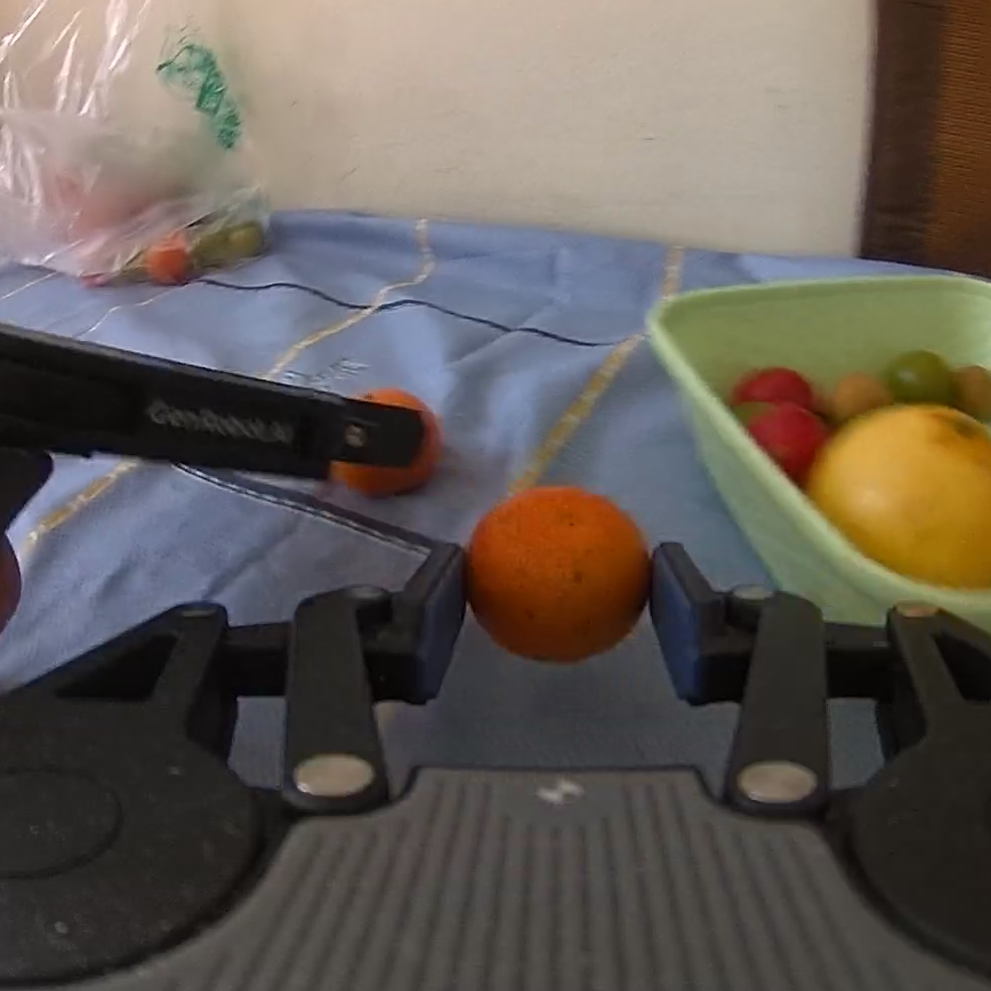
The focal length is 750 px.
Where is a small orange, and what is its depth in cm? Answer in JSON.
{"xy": [557, 565], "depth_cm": 12.7}
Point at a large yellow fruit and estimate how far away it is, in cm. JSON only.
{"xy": [921, 489], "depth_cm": 16.3}
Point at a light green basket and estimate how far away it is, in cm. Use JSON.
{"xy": [825, 330], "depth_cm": 28.7}
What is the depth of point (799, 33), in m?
0.352
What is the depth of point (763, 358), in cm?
28.1
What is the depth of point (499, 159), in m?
0.455
